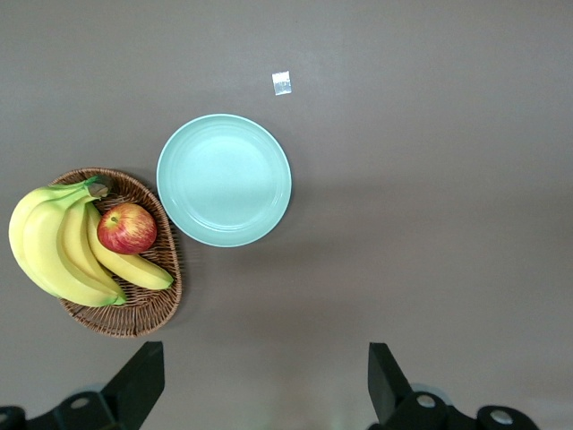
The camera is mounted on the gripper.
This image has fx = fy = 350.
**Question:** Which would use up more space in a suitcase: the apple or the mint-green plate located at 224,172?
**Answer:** the mint-green plate

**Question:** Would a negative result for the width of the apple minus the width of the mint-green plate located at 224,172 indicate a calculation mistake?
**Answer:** no

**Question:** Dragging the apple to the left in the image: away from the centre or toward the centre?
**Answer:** away from the centre

